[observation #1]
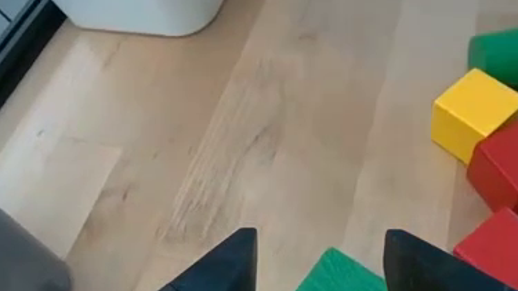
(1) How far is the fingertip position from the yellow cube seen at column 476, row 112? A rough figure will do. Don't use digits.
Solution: one hundred thirty-one millimetres
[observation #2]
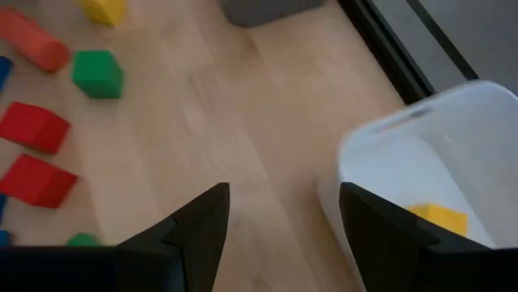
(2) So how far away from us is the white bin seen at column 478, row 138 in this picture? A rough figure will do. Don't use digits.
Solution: one hundred ninety-nine millimetres
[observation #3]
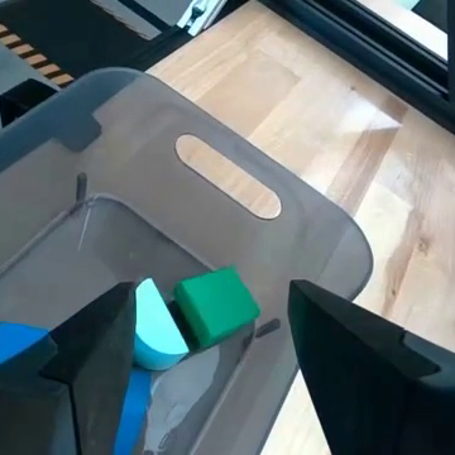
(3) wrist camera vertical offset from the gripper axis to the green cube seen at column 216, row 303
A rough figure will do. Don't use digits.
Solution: down forty-five millimetres
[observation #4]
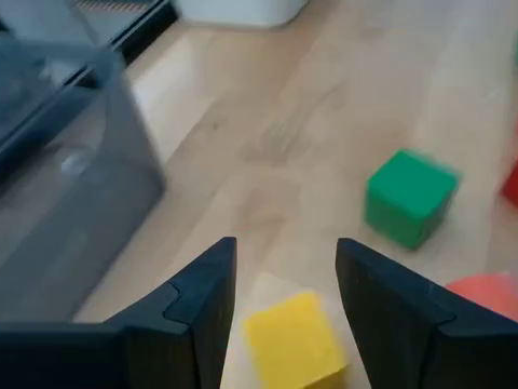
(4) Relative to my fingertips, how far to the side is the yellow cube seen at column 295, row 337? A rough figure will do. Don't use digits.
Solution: right four millimetres
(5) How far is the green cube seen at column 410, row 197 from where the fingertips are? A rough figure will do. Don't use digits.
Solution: seventy-one millimetres
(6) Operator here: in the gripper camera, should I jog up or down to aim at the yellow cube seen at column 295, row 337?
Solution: down
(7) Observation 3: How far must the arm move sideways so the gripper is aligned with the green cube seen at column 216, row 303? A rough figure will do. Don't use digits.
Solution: right ten millimetres
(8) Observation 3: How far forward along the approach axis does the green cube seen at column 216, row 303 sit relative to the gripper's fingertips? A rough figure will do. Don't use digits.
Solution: seventy-three millimetres
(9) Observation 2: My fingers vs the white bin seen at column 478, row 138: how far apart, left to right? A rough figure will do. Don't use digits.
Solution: right one hundred fifty-six millimetres
